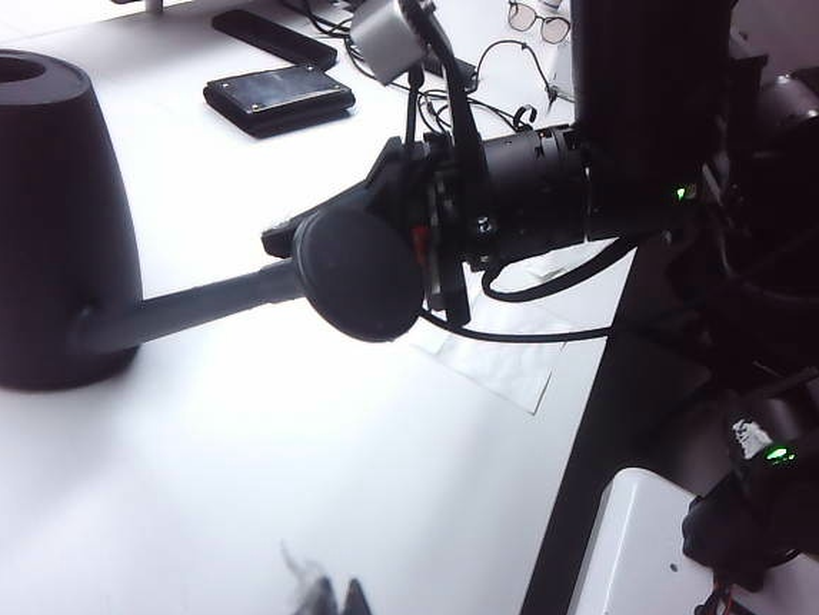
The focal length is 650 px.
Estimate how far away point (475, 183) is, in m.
0.282
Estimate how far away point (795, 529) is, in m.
0.394
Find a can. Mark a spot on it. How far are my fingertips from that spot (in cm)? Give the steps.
Where the fingertips would meet: at (334, 605), depth ≈ 9.5 cm
Can: at (16, 215), depth ≈ 33.9 cm
Forward = object depth - fingertip depth = 33.9 - 9.5 = 24.4 cm
Right of the fingertips ≈ -18.9 cm
Down from the fingertips ≈ -10.5 cm
Total distance = √(forward² + right² + down²) = √(24.4² + (-18.9)² + (-10.5)²) = 32.6 cm
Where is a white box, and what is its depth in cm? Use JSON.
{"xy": [643, 572], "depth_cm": 43.7}
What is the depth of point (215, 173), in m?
0.635
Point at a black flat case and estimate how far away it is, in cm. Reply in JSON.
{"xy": [279, 99], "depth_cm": 72.7}
